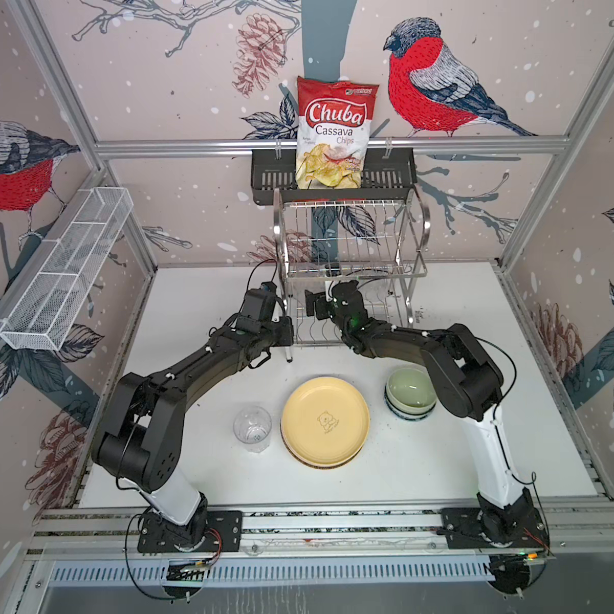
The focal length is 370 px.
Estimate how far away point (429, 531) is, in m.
0.76
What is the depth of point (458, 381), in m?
0.57
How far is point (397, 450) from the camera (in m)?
0.85
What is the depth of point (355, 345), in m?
0.79
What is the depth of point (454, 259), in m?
1.28
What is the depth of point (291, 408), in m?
0.88
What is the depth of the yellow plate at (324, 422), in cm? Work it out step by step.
Opposite edges: (279, 422), (370, 422)
Actual span ≈ 20.8 cm
Apparent span = 370 − 279 = 91 px
Depth = focal length × actual span / apparent span = 370 × 20.8 / 91 = 84.6 cm
